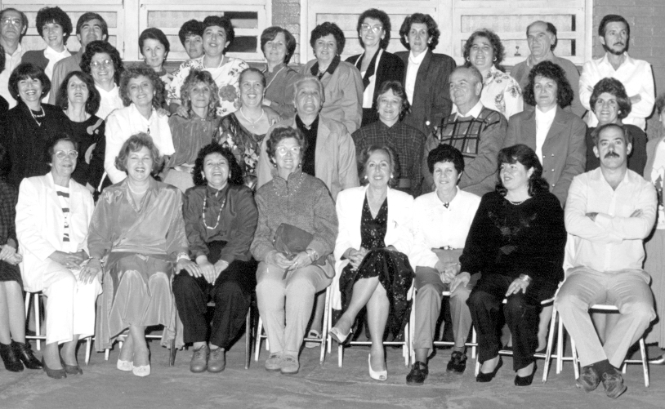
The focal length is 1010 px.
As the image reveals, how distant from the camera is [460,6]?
8.74 m

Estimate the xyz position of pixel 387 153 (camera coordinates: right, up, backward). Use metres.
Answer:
(0.34, 0.32, -6.25)

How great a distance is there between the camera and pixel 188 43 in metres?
7.72

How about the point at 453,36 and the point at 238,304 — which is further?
the point at 453,36

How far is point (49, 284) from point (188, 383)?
3.40 feet

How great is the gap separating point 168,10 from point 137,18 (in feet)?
0.94

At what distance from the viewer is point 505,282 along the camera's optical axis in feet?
19.3

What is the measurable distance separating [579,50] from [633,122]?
1.58m

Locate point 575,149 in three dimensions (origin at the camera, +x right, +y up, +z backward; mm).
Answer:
(1569, 354, -6517)

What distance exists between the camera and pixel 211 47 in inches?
287

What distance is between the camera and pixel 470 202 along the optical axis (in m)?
6.30

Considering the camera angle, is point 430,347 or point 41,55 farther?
point 41,55

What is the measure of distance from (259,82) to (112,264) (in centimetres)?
163

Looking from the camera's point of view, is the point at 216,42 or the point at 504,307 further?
the point at 216,42

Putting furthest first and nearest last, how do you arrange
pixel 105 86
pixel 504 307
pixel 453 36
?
pixel 453 36
pixel 105 86
pixel 504 307

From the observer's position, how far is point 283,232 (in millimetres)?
6189

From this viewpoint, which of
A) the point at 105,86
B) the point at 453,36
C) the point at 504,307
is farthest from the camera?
the point at 453,36

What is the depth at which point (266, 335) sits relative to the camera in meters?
6.08

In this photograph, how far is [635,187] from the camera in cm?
599

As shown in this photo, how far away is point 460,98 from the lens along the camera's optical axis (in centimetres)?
663

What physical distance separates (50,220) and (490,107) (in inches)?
124

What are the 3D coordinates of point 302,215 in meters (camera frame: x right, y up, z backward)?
(-0.19, -0.07, -6.23)

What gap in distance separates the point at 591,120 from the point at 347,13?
2.64 meters
